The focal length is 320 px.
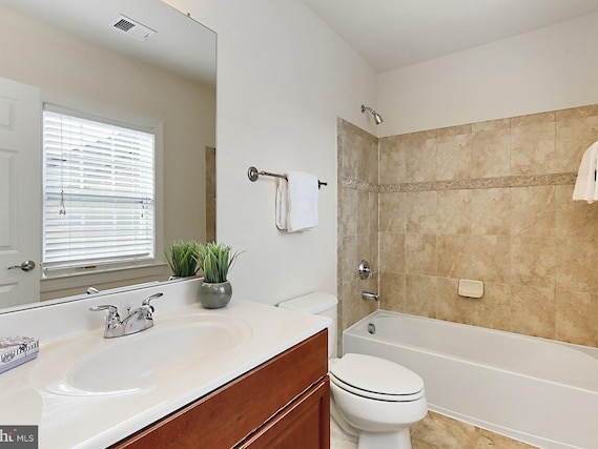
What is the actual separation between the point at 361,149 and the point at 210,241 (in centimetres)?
165

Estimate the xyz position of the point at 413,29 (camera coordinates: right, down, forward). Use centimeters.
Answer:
(79, -135, 220)

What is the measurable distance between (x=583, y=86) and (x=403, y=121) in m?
1.18

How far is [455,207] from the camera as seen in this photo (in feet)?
8.28

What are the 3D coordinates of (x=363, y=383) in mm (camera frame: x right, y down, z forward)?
(304, 750, 1500)

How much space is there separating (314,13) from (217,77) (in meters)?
1.04

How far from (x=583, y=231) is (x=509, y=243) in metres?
0.42

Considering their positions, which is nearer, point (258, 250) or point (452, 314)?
point (258, 250)

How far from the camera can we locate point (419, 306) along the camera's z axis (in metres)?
2.68

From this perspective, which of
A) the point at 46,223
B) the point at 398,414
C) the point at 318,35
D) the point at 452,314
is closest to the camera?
the point at 46,223

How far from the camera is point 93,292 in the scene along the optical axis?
1.03 m

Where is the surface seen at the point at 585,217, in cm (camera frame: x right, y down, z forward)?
(188, -5, 207)

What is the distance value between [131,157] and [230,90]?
57cm

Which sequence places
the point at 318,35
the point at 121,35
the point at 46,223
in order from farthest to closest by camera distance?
the point at 318,35
the point at 121,35
the point at 46,223

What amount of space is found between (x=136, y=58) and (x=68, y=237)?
2.21 feet

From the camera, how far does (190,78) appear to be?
1324 millimetres

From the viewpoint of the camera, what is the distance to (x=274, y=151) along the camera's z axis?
174 centimetres

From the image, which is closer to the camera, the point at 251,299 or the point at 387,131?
the point at 251,299

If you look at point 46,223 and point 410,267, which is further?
point 410,267

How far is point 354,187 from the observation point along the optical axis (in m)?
2.51

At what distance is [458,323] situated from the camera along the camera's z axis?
2.50 m

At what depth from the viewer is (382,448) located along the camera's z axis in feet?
4.90

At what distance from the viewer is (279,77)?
1756mm
